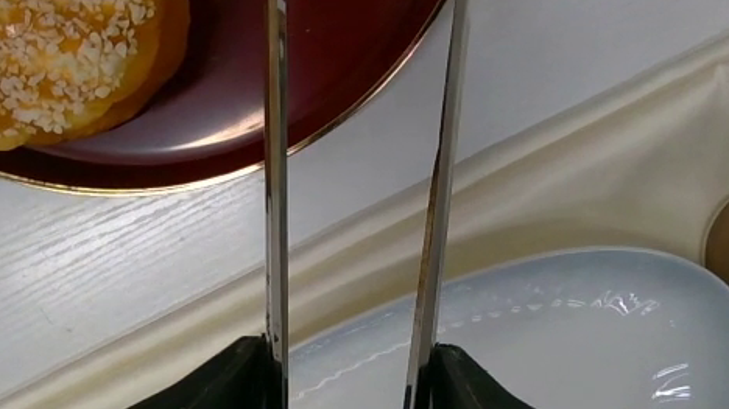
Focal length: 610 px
The sideways correction needed to align the end effector with the large flaky orange pastry at x=30, y=25 is 9.3 centimetres left.
Judging by eye, the large flaky orange pastry at x=30, y=25 is 17.5 centimetres from the camera.
